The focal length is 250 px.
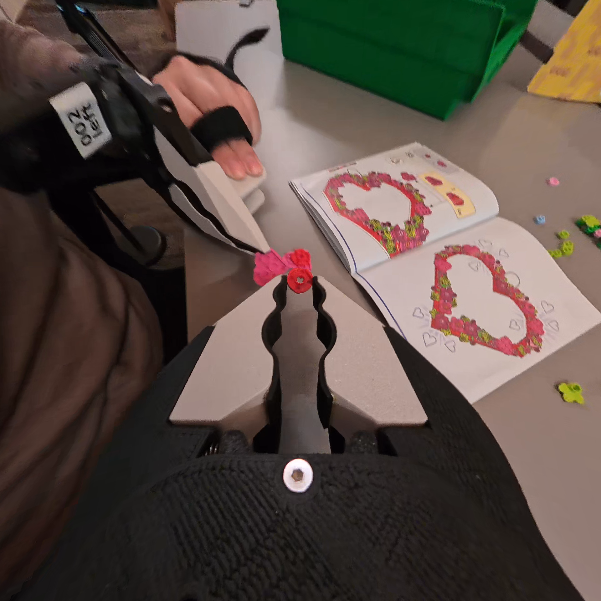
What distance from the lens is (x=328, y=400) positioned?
7.1 cm

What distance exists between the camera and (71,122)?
0.558 ft

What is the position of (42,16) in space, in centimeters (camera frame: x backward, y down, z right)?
(-200.6, -226.0, -205.4)

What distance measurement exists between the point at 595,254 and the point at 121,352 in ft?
1.472

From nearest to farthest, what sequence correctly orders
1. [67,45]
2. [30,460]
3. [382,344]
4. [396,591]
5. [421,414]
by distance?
1. [396,591]
2. [421,414]
3. [382,344]
4. [30,460]
5. [67,45]

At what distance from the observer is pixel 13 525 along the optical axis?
6.17 inches

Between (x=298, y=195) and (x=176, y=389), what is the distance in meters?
0.228

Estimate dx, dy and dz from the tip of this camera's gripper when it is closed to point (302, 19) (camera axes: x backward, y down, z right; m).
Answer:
(-0.171, -0.348, 0.003)

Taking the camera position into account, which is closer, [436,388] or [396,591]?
[396,591]

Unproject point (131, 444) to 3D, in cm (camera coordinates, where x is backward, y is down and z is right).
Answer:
(-5.9, 3.4, -4.0)

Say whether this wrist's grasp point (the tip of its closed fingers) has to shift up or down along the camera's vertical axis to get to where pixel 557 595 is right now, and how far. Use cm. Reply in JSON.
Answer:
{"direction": "down", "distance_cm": 6.0}

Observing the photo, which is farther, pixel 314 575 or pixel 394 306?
pixel 394 306

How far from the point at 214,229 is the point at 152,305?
182 millimetres

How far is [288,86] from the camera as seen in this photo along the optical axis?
1.151 feet

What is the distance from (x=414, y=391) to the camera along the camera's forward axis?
71 mm

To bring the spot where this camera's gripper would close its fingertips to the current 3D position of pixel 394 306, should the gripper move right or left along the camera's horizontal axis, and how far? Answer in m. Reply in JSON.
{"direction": "right", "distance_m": 0.074}

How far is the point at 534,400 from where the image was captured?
177 millimetres

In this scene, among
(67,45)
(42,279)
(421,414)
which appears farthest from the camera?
(67,45)

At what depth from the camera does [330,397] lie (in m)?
0.070

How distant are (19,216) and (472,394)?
1.122ft

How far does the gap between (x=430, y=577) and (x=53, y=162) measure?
0.872 ft

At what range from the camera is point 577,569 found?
0.453 feet

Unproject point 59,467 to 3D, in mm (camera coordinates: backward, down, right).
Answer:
(-176, 116, -169)

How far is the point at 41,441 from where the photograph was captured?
0.162 meters

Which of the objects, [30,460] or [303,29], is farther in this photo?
[303,29]

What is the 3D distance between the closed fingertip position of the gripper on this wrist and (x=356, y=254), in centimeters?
8.2

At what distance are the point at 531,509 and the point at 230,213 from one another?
0.839 ft
